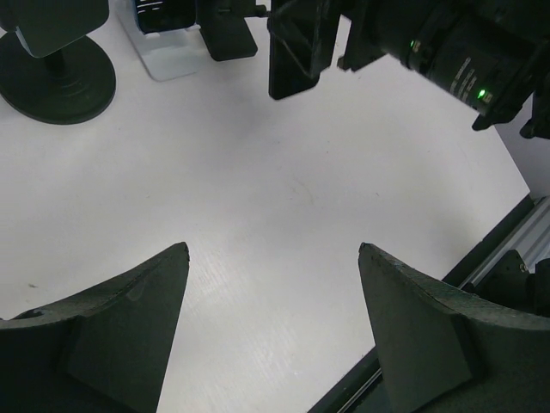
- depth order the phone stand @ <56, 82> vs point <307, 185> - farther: point <307, 185>
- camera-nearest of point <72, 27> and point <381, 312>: point <381, 312>
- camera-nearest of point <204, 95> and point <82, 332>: point <82, 332>
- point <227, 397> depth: 0.357m
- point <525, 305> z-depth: 0.498m
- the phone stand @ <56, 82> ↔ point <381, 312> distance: 0.386m
